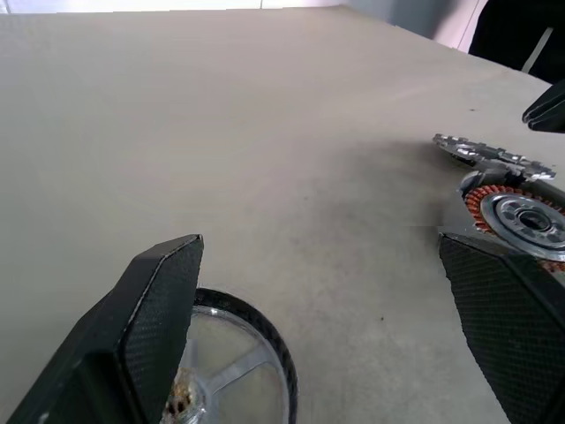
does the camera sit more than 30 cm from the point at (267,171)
No
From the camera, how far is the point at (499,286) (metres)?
The depth is 0.071 m.
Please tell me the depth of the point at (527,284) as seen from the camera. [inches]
I'd estimate 2.5 in.
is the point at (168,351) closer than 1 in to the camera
No
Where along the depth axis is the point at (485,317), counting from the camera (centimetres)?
Roughly 7.6 cm.
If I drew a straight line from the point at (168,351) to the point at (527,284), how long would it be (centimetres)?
approx 7.2 cm
